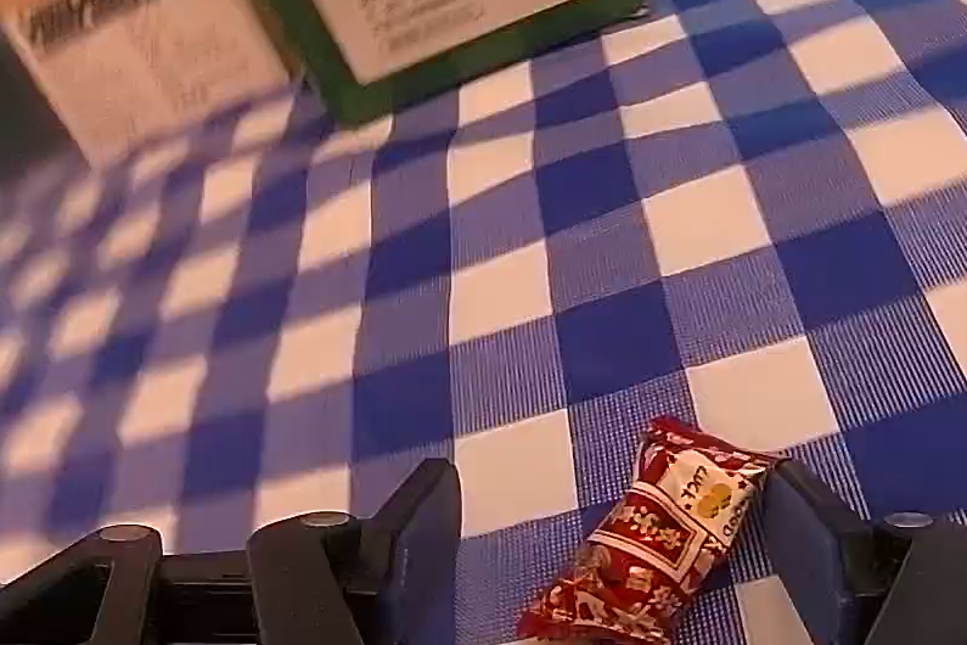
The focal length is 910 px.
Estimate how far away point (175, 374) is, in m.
0.259
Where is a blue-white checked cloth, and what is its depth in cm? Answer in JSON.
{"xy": [905, 202], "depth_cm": 21.4}
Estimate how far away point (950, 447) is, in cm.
16.6
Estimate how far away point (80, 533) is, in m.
0.221
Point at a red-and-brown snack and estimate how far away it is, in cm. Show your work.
Pixel: (675, 521)
Edges: (605, 519), (701, 583)
Size in pixels = sqrt((701 - 605)^2 + (583 - 519)^2) = 115 px
True size ≈ 2.1 cm
Distance from the camera = focal length * true size / size in pixels = 910 * 2.1 / 115 = 16.6 cm
